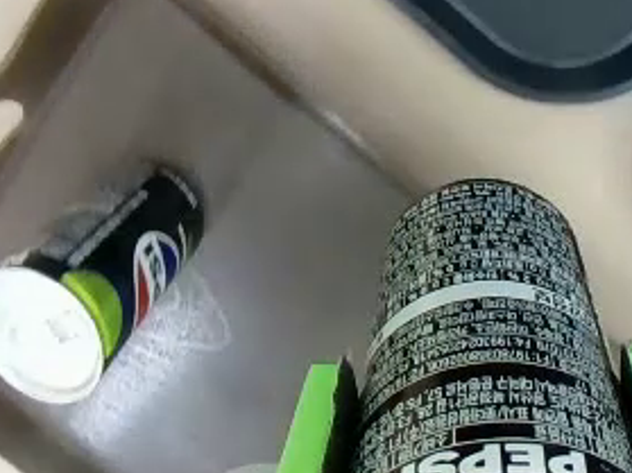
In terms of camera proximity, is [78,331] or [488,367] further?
[78,331]

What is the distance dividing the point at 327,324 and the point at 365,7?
0.492ft

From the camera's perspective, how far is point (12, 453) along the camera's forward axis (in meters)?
0.45

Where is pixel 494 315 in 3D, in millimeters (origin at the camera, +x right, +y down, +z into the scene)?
(30, 14, 135)

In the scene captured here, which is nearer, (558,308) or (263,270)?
(558,308)

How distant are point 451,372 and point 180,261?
0.778 ft

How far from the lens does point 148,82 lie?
355mm

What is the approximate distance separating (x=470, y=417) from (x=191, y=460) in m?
0.36

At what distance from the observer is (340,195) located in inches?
14.17

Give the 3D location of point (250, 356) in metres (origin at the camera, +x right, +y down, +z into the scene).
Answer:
(-0.033, 0.060, 0.406)

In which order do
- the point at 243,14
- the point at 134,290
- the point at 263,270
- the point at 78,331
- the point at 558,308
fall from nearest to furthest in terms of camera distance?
the point at 558,308 < the point at 78,331 < the point at 134,290 < the point at 243,14 < the point at 263,270

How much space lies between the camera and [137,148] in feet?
1.21

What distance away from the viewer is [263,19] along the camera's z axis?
33.5cm

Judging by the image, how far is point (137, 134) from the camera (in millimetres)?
367

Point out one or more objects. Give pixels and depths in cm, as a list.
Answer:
- held can (481, 367): 12.2 cm

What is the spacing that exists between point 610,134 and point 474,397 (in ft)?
0.80

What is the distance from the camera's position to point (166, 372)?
1.383 feet

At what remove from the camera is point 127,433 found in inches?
17.60
